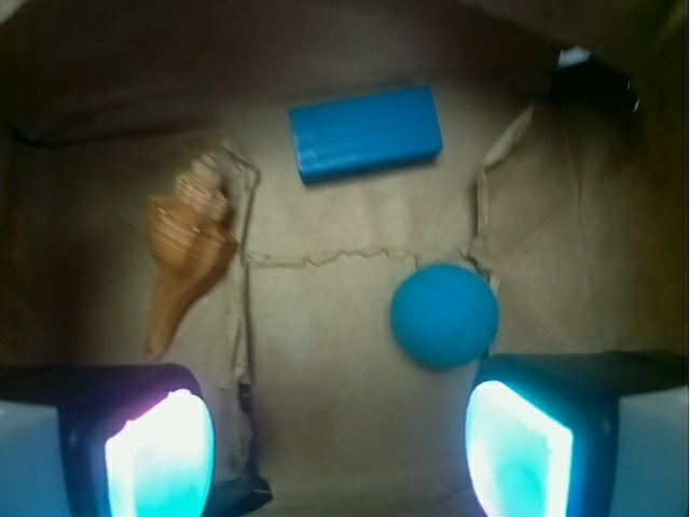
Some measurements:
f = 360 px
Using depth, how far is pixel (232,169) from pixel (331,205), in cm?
About 4.5 cm, straight-line.
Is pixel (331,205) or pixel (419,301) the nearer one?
That would be pixel (419,301).
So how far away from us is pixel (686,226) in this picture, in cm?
11.7 cm or so.
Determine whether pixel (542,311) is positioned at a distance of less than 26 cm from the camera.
yes
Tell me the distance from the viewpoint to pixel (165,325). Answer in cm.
I'd estimate 14.4 cm.
